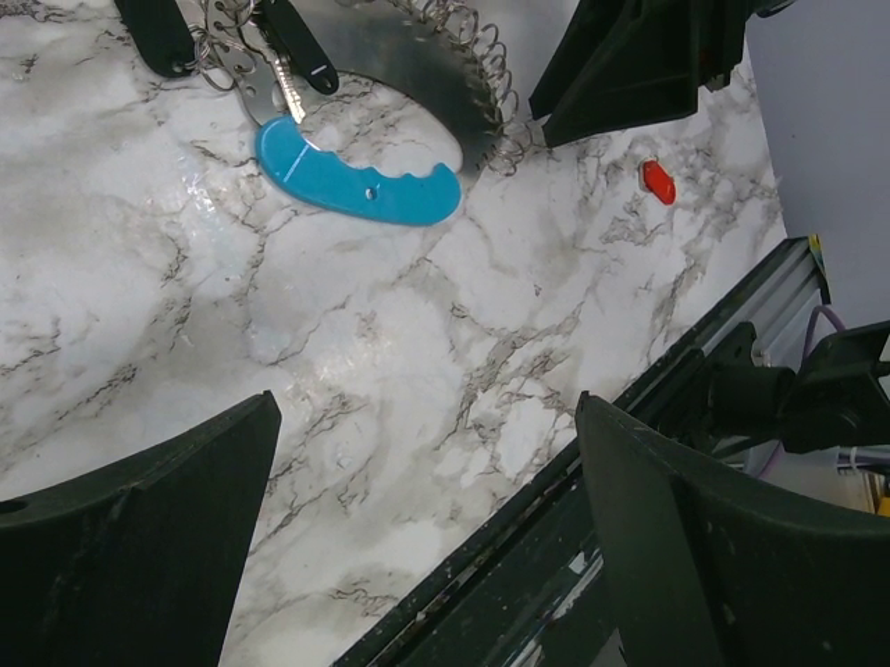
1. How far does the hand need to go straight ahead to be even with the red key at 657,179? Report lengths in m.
0.305m
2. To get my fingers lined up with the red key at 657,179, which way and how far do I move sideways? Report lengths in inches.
Right: 7.0in
